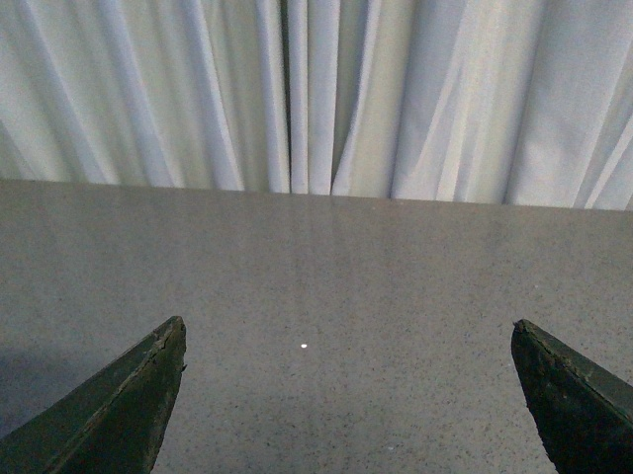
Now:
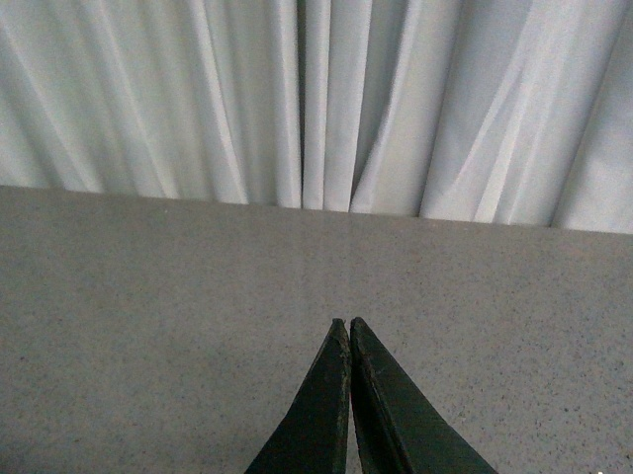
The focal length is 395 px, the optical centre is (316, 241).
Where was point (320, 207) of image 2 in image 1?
[306, 192]
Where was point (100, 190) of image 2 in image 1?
[117, 181]
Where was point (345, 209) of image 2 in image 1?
[327, 193]
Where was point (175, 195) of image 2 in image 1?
[182, 184]
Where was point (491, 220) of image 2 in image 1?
[450, 199]
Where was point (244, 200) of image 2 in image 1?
[241, 188]
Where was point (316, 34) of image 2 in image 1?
[296, 43]
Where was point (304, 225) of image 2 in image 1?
[291, 205]
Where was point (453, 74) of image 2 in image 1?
[409, 74]
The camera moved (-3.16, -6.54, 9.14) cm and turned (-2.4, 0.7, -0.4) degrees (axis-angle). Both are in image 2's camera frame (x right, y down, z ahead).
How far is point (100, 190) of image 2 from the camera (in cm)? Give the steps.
In image 1: (117, 181)
Lens distortion: small
Corrected for the turn = (117, 181) rotated by (2.4, -0.7, 0.4) degrees = (110, 162)
Parallax in y = 162 - 190 = -28 px
Pixels from centre = 162 - 241 = -79 px
Depth = (focal length × move down - pixels from centre × move ahead) / parallax = (395 × (-6.54) - (-79) × 9.14) / (-28) = (-2583.3 - (-722.06)) / (-28) = -1861.24 / (-28) = 66.5 cm
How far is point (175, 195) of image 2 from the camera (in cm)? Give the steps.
In image 1: (182, 184)
Lens distortion: small
Corrected for the turn = (182, 184) rotated by (2.4, -0.7, 0.4) degrees = (176, 166)
Parallax in y = 166 - 195 = -29 px
Pixels from centre = 166 - 241 = -75 px
Depth = (focal length × move down - pixels from centre × move ahead) / parallax = (395 × (-6.54) - (-75) × 9.14) / (-29) = (-2583.3 - (-685.5)) / (-29) = -1897.8 / (-29) = 65.4 cm
